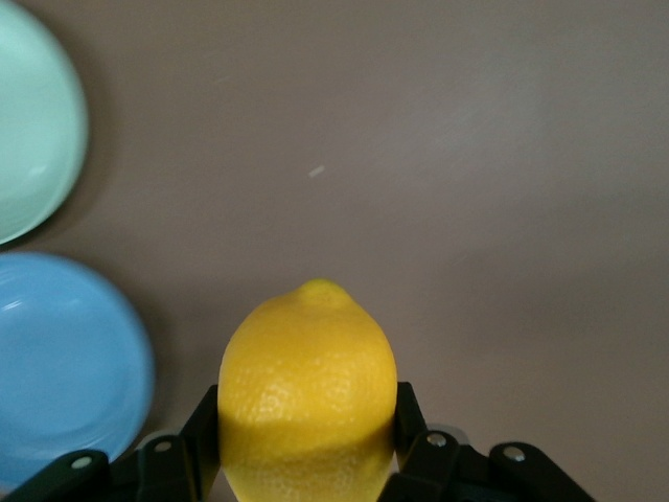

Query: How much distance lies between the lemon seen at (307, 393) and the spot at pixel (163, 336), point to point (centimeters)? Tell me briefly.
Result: Estimated: 27.9 centimeters.
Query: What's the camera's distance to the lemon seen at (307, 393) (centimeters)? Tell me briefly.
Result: Around 11.5 centimeters.
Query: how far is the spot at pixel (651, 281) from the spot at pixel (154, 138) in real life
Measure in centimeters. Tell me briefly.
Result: roughly 45.3 centimeters
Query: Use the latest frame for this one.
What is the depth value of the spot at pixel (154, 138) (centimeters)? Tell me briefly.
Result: 33.8 centimeters or so.
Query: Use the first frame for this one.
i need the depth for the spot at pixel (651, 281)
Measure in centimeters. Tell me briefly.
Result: It's roughly 35.9 centimeters from the lens.
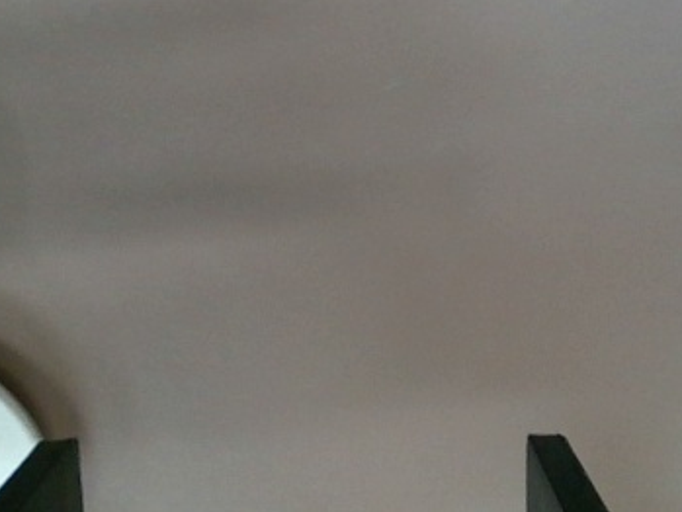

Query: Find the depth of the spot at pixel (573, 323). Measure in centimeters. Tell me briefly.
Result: The spot at pixel (573, 323) sits about 47.0 centimeters away.
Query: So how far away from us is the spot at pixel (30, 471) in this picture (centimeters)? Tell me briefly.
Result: It's 13.9 centimeters away.
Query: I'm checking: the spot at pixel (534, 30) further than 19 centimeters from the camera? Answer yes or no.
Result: yes
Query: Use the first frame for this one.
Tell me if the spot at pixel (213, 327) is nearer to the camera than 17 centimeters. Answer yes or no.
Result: no
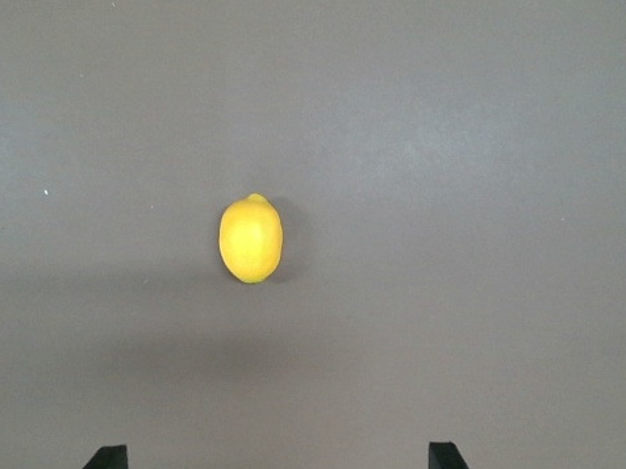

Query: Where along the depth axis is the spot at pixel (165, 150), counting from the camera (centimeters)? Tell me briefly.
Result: The spot at pixel (165, 150) sits about 55.9 centimeters away.
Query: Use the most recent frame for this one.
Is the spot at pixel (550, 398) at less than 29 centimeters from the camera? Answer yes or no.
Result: no
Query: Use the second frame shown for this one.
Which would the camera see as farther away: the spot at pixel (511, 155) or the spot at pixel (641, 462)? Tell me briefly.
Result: The spot at pixel (641, 462) is the more distant one.
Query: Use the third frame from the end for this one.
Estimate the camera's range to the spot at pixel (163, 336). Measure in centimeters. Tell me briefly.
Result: The camera is 35.2 centimeters from the spot at pixel (163, 336).
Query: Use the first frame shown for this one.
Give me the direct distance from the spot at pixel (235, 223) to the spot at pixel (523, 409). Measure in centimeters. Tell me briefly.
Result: Around 30.7 centimeters.
